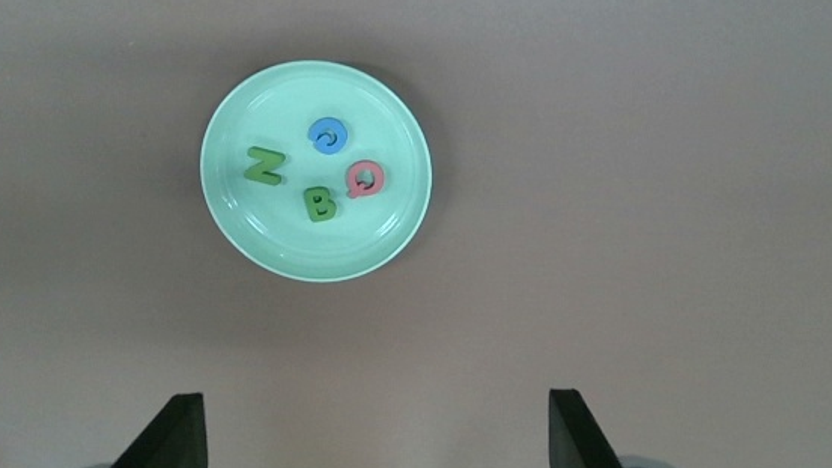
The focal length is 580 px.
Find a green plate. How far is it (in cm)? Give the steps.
Location: (313, 215)
Endpoints: (200, 170), (431, 170)
Size in pixels = 431 - 200 = 231 px
Physical size ≈ 19.7 cm
Depth = focal length * physical size / size in pixels = 580 * 19.7 / 231 = 49.5 cm
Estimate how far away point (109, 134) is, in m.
0.516
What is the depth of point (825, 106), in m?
0.501
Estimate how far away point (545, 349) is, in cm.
57.9
